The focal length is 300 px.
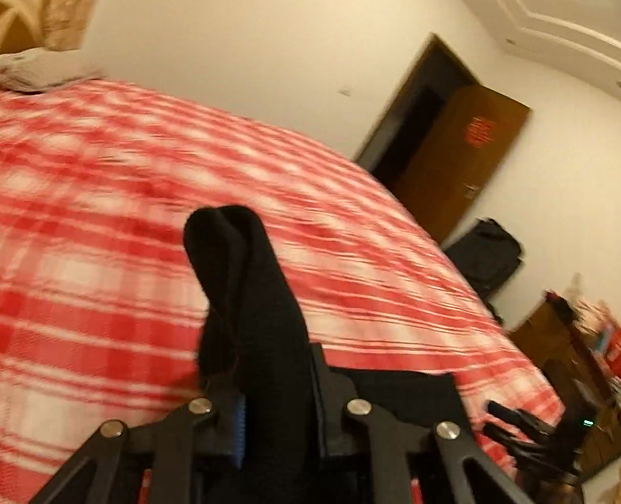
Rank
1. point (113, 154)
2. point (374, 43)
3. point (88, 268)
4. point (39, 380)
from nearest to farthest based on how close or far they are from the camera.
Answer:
point (39, 380)
point (88, 268)
point (113, 154)
point (374, 43)

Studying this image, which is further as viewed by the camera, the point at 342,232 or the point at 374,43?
the point at 374,43

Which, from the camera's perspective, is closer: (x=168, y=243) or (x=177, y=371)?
(x=177, y=371)

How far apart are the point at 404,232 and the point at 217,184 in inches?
28.13

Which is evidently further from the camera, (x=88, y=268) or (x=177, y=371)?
(x=88, y=268)

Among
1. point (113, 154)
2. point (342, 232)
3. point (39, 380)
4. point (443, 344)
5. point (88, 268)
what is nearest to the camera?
point (39, 380)

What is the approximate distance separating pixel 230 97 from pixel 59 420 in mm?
2299

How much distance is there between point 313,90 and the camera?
7.119 feet

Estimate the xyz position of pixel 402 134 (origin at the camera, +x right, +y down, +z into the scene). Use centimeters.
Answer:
(142.4, -179.7, 411.1)

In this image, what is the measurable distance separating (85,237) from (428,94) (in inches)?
177.55

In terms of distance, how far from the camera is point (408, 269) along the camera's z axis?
0.774m

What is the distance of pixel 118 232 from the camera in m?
0.325

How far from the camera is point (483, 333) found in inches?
27.00

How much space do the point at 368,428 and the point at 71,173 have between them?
0.532 meters

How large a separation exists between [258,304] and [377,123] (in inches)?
111.41

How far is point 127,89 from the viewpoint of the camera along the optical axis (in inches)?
35.70

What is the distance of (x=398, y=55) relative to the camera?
2.144 metres

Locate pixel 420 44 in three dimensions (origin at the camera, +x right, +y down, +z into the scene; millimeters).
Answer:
(1068, -1946, 2108)

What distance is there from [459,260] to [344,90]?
1.755m

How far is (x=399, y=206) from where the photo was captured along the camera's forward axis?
1.384 metres

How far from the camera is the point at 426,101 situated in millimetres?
3701

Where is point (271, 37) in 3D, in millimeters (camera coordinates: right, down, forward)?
(-239, -1625, 1775)

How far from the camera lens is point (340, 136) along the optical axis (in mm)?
2525
